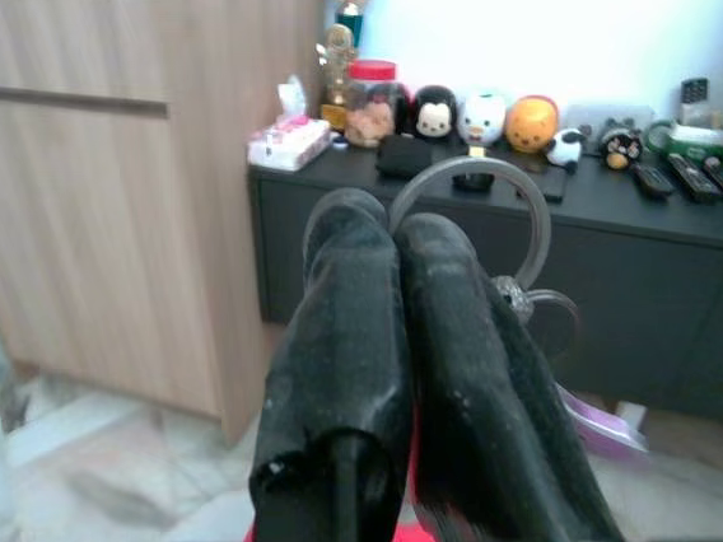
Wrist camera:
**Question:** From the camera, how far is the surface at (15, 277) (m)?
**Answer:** The depth is 1.025 m.

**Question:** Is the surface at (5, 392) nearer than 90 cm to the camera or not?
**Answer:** No

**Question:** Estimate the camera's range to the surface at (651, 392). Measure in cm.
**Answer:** Close to 90.3 cm.

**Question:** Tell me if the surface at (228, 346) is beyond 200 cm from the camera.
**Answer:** No

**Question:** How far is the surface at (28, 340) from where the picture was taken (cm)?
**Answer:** Its depth is about 112.2 cm.

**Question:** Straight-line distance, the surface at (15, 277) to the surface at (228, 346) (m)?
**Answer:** Approximately 0.453 m.

